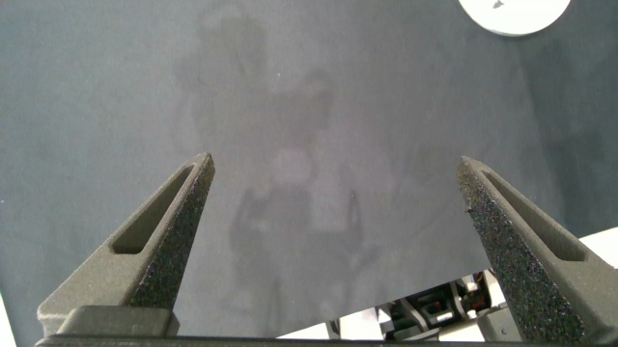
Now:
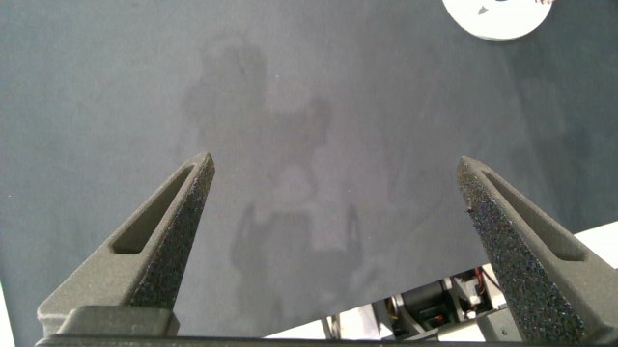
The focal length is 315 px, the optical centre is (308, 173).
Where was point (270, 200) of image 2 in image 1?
[272, 204]
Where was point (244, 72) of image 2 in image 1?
[244, 70]
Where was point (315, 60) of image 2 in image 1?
[318, 57]
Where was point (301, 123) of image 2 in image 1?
[304, 125]
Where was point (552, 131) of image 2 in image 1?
[564, 133]
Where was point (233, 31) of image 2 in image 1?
[231, 25]
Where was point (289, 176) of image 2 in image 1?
[290, 180]
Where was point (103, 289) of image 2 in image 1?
on the gripper
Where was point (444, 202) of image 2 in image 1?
[450, 207]
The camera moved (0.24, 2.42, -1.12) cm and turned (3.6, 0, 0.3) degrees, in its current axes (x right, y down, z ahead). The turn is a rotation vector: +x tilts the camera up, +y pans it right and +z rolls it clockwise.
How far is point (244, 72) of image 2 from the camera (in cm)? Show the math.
Same point in image 1: (244, 70)
Lens distortion: small
Corrected for the turn = (244, 70) rotated by (-3.6, 0, -0.3) degrees = (245, 92)
Parallax in y = 92 − 72 = 20 px
Pixels from centre = 92 − 173 = -81 px
Depth = (focal length × move down − pixels from centre × move ahead) / parallax = (315 × 2.42 − (-81) × (-1.12)) / 20 = (762.3 − 90.72) / 20 = 671.58 / 20 = 33.6 cm
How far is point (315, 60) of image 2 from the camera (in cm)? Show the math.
Same point in image 1: (318, 57)
Lens distortion: small
Corrected for the turn = (318, 57) rotated by (-3.6, 0, -0.3) degrees = (317, 79)
Parallax in y = 79 − 60 = 19 px
Pixels from centre = 79 − 173 = -94 px
Depth = (focal length × move down − pixels from centre × move ahead) / parallax = (315 × 2.42 − (-94) × (-1.12)) / 19 = (762.3 − 105.28) / 19 = 657.02 / 19 = 34.6 cm
